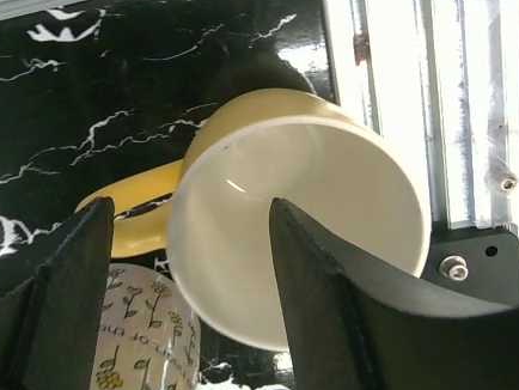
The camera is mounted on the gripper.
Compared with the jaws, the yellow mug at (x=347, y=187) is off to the right.
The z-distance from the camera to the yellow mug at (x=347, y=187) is eight inches.
